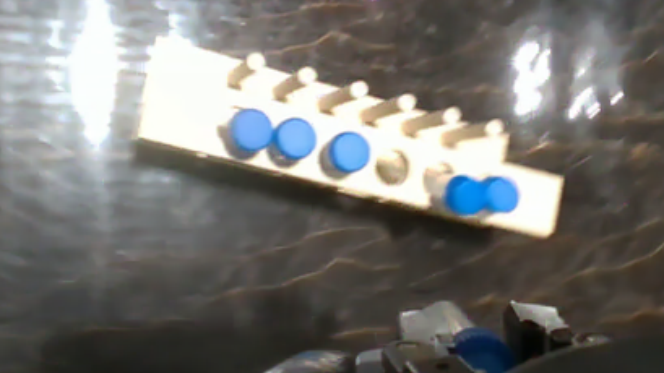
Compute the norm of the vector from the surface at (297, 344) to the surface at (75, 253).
14.4 centimeters
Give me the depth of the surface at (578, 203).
52.5 centimeters
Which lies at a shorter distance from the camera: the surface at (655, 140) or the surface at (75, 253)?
The surface at (75, 253)
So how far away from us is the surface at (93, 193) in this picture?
42.6 centimeters
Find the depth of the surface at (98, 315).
42.8 centimeters
